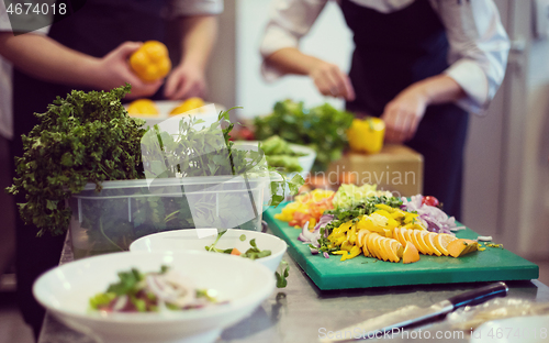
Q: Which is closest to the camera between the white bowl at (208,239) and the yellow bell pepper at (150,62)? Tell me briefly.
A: The white bowl is nearer the lens.
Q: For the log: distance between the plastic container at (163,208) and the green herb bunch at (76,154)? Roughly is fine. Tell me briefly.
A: Estimated: 14 centimetres.
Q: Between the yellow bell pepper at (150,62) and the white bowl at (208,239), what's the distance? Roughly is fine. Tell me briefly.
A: Looks like 67 centimetres.
